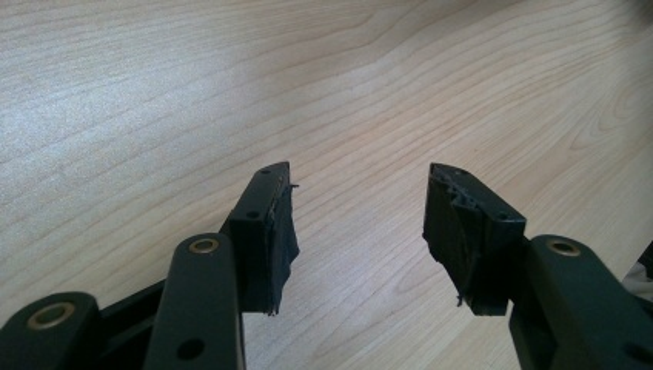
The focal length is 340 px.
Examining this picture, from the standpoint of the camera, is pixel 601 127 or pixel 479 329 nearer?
pixel 479 329

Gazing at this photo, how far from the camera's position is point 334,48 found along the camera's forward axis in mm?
156

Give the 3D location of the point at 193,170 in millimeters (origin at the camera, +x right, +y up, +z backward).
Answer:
(-50, 6, -125)

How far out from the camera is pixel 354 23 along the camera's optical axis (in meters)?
0.161

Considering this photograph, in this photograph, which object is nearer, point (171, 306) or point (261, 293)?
point (171, 306)

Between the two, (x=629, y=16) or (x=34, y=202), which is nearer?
(x=34, y=202)

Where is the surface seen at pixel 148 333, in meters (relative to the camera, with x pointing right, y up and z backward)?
(-0.034, -0.029, -0.064)

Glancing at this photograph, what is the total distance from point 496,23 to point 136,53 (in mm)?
207

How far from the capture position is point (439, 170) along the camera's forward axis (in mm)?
98

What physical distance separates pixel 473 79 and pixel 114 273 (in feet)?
0.671

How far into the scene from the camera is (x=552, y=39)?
0.241 meters

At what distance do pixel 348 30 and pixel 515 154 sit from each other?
136mm

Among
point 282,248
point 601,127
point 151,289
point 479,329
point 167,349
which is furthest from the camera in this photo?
point 601,127

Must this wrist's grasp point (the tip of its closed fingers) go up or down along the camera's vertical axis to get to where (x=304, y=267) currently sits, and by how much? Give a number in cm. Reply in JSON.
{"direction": "down", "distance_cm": 3.4}

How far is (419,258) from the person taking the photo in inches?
6.91

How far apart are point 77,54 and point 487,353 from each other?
24.5 cm

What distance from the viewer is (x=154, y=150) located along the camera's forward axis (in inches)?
4.71

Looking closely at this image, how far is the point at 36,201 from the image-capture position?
10.4 cm

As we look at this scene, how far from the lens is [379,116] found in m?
0.166

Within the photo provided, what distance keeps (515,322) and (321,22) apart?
0.139 metres

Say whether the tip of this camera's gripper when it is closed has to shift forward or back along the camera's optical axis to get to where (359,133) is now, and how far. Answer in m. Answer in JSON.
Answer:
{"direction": "forward", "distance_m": 0.049}

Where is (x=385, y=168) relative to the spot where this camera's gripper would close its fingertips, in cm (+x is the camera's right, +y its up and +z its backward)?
(2.0, 1.0, -5.6)

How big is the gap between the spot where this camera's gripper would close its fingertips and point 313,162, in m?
0.042

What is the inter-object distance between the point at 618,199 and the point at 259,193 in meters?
0.327

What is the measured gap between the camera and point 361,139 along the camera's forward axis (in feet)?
0.528

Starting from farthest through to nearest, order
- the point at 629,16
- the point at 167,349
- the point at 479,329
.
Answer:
the point at 629,16
the point at 479,329
the point at 167,349

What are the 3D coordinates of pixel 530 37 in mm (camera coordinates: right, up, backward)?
(140, 101, -228)
